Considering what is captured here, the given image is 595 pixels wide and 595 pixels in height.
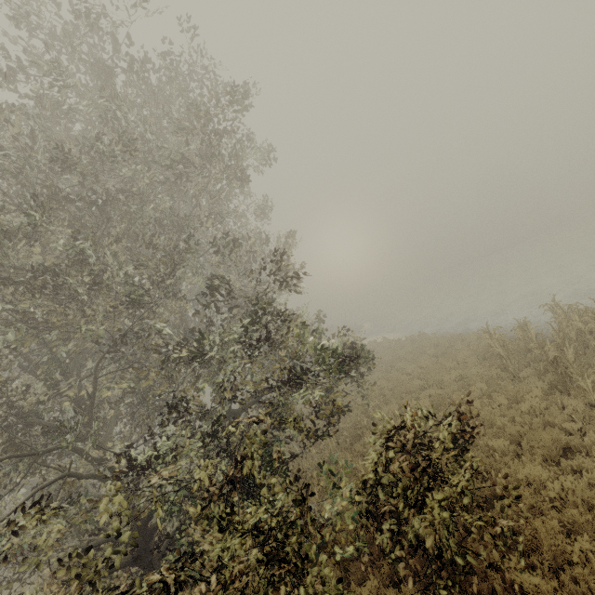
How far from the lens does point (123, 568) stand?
7008 millimetres

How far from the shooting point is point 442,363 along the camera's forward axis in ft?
51.9

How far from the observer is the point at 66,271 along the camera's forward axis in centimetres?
548

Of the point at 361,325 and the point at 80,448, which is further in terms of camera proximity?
the point at 361,325

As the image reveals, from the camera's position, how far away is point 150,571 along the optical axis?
717cm

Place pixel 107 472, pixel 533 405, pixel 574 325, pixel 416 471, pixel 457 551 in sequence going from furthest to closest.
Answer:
1. pixel 107 472
2. pixel 574 325
3. pixel 533 405
4. pixel 416 471
5. pixel 457 551

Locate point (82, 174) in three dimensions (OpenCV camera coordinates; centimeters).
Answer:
(-455, -260, 629)

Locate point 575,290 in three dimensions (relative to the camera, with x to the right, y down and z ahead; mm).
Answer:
(17637, -442, 18844)

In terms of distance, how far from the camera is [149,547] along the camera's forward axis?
731cm

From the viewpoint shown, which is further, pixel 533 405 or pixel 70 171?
pixel 533 405

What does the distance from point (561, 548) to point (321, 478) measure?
6845 millimetres

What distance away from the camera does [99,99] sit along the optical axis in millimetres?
8148

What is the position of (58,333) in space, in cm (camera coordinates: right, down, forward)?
(-550, 82, 684)

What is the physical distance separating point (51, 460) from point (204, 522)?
8563mm

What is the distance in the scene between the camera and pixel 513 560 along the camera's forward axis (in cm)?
527

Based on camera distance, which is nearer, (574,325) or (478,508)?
(478,508)

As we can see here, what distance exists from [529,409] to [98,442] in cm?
1212

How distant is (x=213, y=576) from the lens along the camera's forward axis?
122 inches

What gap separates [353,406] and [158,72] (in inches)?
630

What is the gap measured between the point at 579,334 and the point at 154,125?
52.5 feet

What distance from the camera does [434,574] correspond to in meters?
5.58

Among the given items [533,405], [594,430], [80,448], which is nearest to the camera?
[80,448]
